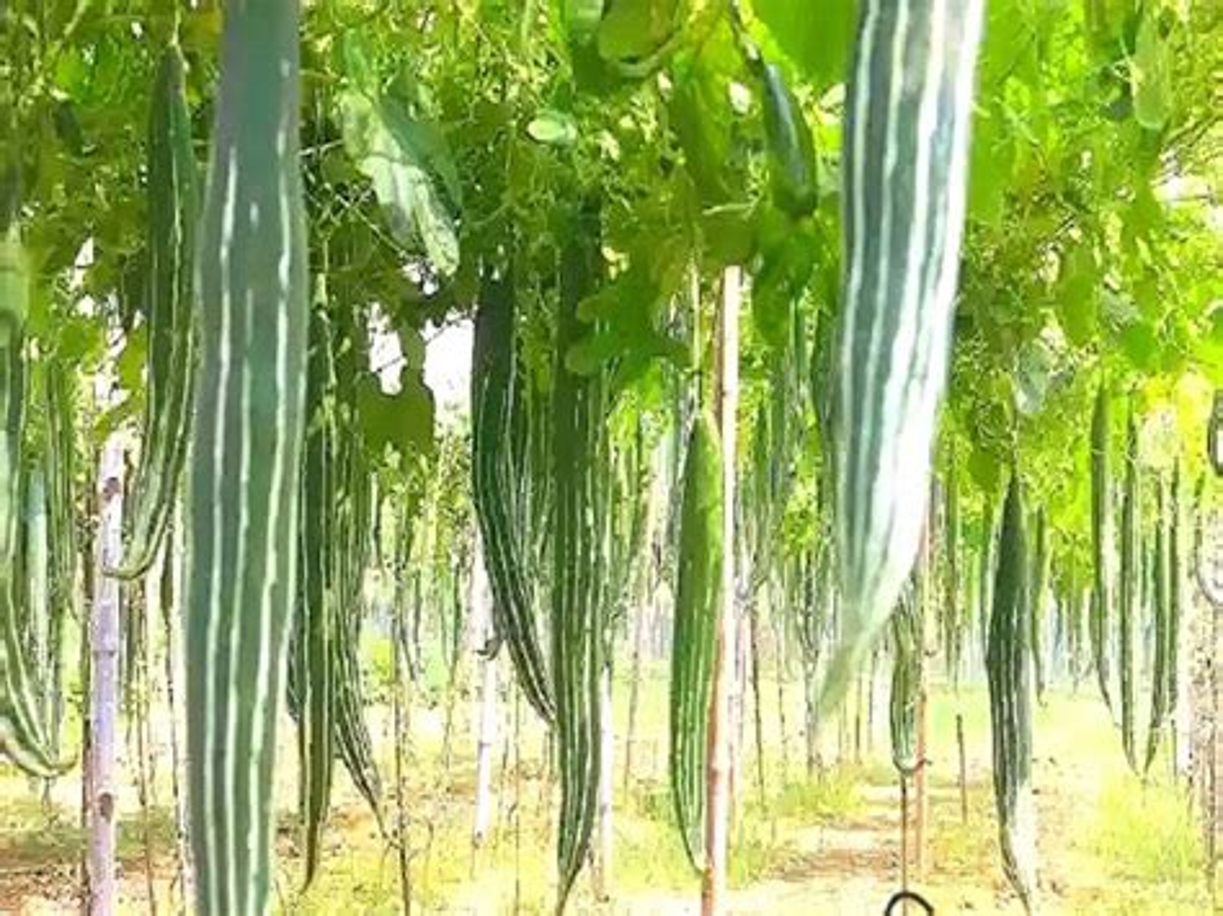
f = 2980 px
**Work out how far the striped gourd seen at (316, 594) is from the camera's viewpoint.
1. 6.41 m 2. 4.44 m**
2

**what is distance between the spot at (697, 661) and the hanging snake gourd seen at (166, 318)
1. 0.55 m 2. 1.21 m**
2

**How far are the striped gourd seen at (316, 594) and the spot at (857, 310) from each other?
1. 2.12 m 2. 3.40 m**
1

**Please determine whether the spot at (581, 408) is closer to the camera than the hanging snake gourd seen at (166, 318).
1. No 2. Yes**
1

